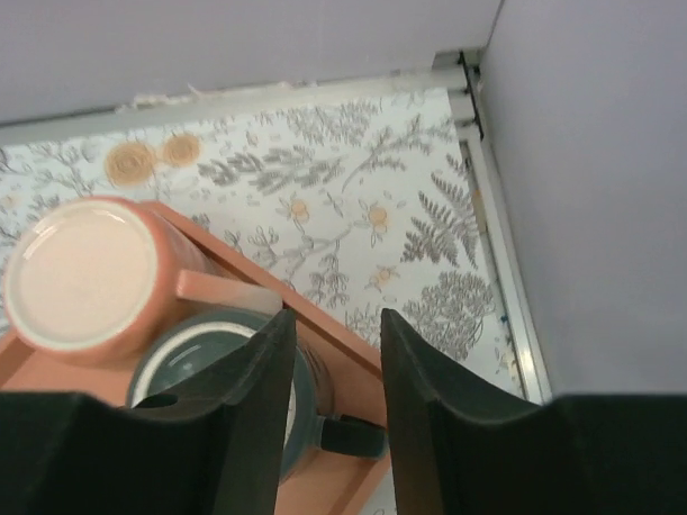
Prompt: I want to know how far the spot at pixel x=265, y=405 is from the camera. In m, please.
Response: Depth: 0.095 m.

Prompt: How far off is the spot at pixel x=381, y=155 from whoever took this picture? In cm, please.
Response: Close to 33.3 cm.

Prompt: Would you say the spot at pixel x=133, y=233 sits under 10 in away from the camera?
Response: Yep.

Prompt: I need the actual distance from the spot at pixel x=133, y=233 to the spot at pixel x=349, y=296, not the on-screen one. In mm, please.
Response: I get 146 mm.

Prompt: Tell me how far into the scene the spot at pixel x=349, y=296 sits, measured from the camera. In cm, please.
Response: Depth: 30.3 cm.

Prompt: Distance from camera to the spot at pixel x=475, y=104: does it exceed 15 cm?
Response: Yep.

